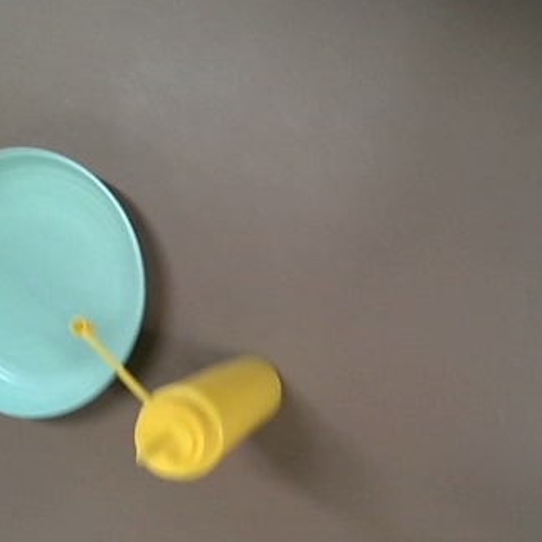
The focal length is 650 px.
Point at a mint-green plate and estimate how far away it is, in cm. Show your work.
Pixel: (27, 244)
Edges: (27, 148), (27, 416)
Apparent size = 416 - 148 = 268 px
Physical size: about 19.8 cm
Distance from the camera = focal length * physical size / apparent size = 650 * 19.8 / 268 = 48.0 cm
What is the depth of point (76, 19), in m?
0.476
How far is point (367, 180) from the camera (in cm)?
43.2
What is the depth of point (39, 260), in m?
0.496
